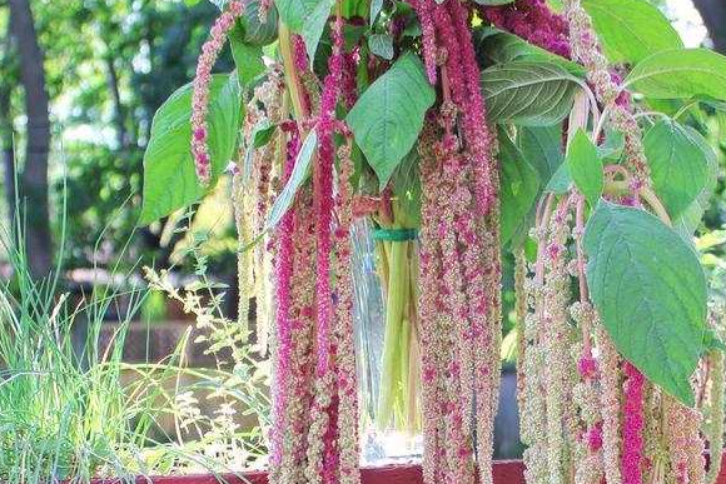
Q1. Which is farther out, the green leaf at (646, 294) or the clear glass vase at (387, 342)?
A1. clear glass vase

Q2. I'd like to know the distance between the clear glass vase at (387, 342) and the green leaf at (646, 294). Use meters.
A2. 0.33

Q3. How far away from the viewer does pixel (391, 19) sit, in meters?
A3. 1.29

